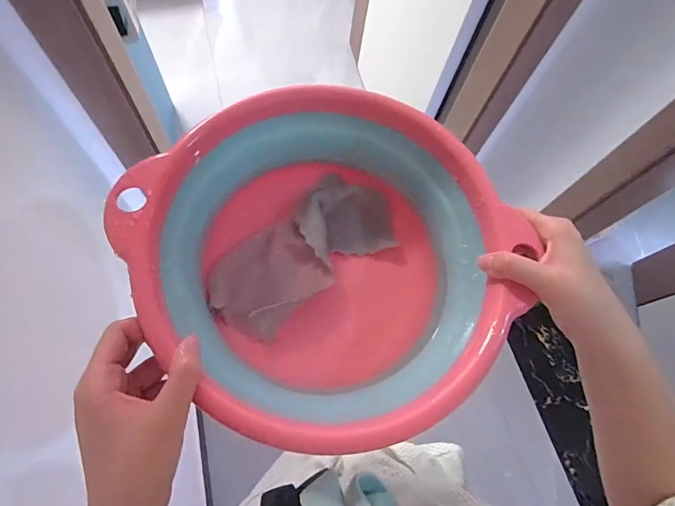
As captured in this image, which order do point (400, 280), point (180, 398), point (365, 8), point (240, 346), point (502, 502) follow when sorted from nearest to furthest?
point (180, 398) → point (240, 346) → point (400, 280) → point (502, 502) → point (365, 8)

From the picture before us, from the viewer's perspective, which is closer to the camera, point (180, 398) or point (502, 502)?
point (180, 398)

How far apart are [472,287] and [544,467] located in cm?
31.3

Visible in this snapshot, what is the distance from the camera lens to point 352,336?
1.150ft

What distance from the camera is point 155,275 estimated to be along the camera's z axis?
0.276 metres

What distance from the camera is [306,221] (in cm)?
35.2

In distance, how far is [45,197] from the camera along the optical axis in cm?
62.3

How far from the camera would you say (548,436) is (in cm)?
50.2

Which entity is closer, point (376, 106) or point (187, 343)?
point (187, 343)

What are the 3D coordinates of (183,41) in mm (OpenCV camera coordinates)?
(-810, -1115, 2019)

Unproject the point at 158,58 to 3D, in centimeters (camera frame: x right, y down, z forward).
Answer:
(-94.6, -102.8, 202.9)

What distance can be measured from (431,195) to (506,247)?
3.21 inches

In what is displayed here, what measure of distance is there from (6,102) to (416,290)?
61.8 centimetres

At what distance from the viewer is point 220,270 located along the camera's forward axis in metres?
0.341

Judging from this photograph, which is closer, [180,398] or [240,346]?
[180,398]

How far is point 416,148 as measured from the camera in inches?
13.76

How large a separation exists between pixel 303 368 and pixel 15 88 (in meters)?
0.589

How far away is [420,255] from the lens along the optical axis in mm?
371

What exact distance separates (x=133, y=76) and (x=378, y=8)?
1137 millimetres

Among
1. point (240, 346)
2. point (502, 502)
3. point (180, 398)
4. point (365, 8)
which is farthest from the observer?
point (365, 8)

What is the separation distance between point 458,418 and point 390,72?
1.454m

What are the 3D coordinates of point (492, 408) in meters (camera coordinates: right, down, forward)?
(0.196, 0.194, 0.544)

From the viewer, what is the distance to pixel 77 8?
509 mm
